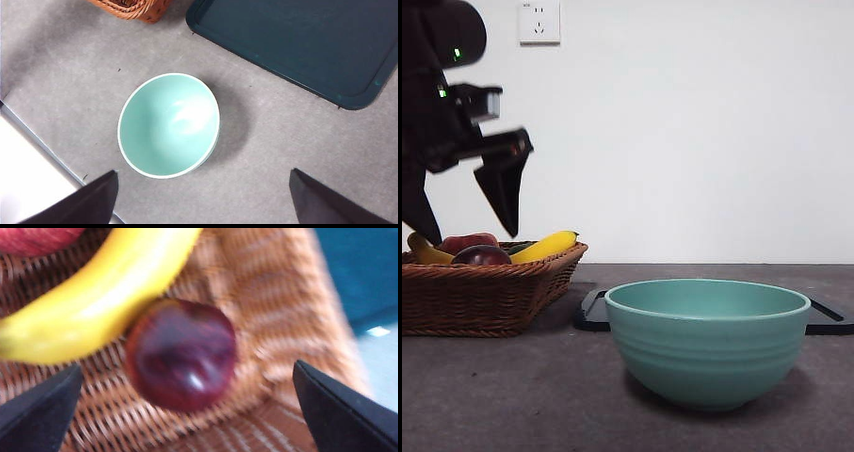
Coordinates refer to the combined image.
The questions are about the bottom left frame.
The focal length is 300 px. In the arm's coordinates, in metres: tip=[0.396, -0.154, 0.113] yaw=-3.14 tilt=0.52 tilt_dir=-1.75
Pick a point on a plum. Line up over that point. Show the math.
Plum: at (180, 355)
Going straight down, the gripper lands at: (188, 368)
Error right in the picture ~ -0.003 m
Error up in the picture ~ 0.006 m
Picture right, in the arm's axes = (cos(yaw), sin(yaw)) = (cos(-3.14), sin(-3.14)) = (-1.000, -0.002)
Picture up, in the arm's axes = (-sin(yaw), cos(yaw)) = (0.002, -1.000)
Move = error right * picture right + error up * picture up = -0.003 * (-1.000, -0.002) + 0.006 * (0.002, -1.000) = (0.003, -0.006) m
Goal = tip + move = (0.396, -0.154) + (0.003, -0.006) = (0.399, -0.160) m
Distance to move = sqrt(0.003**2 + (-0.006)**2) = 0.007 m
Lined up before moving (within 0.02 m)? 0.007 < 0.02, so yes
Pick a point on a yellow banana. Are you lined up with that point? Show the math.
Yellow banana: at (122, 263)
Going straight down, the gripper lands at: (188, 368)
Error right in the picture ~ -0.031 m
Error up in the picture ~ 0.052 m
Picture right, in the arm's axes = (cos(yaw), sin(yaw)) = (cos(-3.14), sin(-3.14)) = (-1.000, -0.002)
Picture up, in the arm's axes = (-sin(yaw), cos(yaw)) = (0.002, -1.000)
Move = error right * picture right + error up * picture up = -0.031 * (-1.000, -0.002) + 0.052 * (0.002, -1.000) = (0.031, -0.052) m
Goal = tip + move = (0.396, -0.154) + (0.031, -0.052) = (0.427, -0.206) m
Distance to move = sqrt(0.031**2 + (-0.052)**2) = 0.061 m
Lined up (within 0.02 m)? 0.061 >= 0.02, so no
